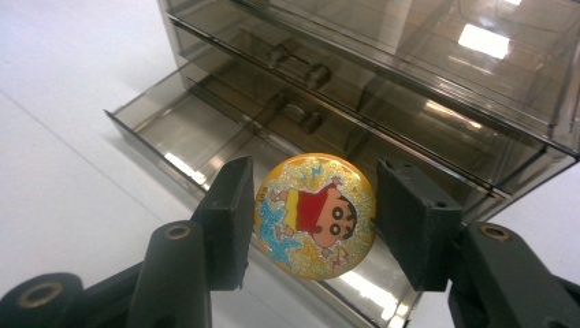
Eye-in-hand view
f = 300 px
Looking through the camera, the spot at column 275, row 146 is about 22.6 centimetres away.
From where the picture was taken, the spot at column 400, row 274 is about 17.9 centimetres away.
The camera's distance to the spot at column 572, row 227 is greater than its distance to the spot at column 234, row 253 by 13.1 centimetres.
